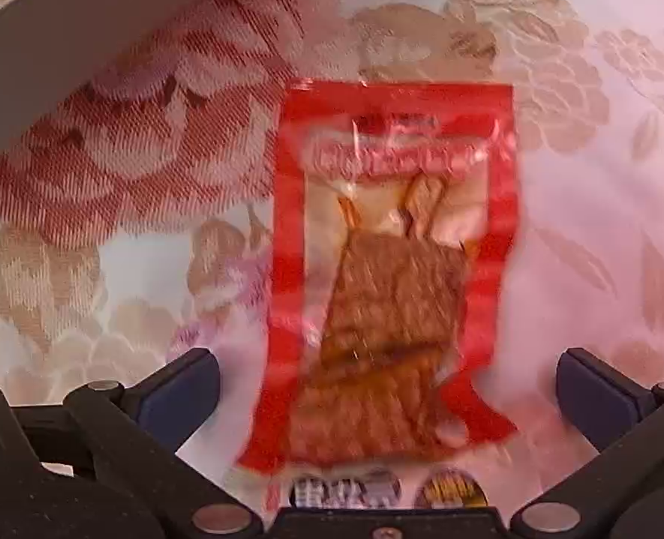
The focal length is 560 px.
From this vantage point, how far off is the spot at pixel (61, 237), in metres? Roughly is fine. 0.18 m.
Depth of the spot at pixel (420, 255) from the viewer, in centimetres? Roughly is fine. 17 cm.
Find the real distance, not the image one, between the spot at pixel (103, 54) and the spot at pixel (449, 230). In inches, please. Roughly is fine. 4 in.
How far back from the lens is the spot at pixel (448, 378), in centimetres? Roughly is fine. 15 cm.
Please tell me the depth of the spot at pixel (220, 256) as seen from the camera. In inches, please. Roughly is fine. 7 in.
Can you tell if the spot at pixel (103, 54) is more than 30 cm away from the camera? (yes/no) No.
